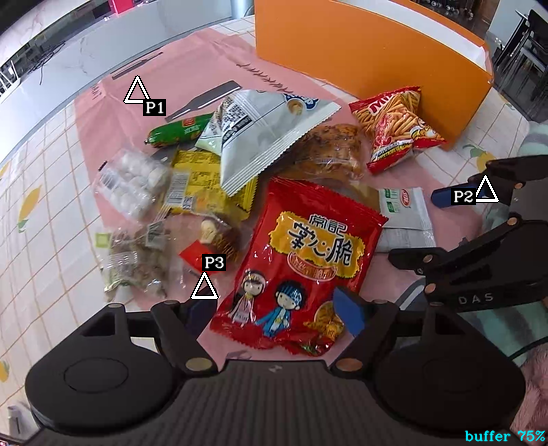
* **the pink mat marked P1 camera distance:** 0.288 m.
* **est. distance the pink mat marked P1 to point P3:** 0.303 m.
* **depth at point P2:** 0.155 m.
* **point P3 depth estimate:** 0.180 m.
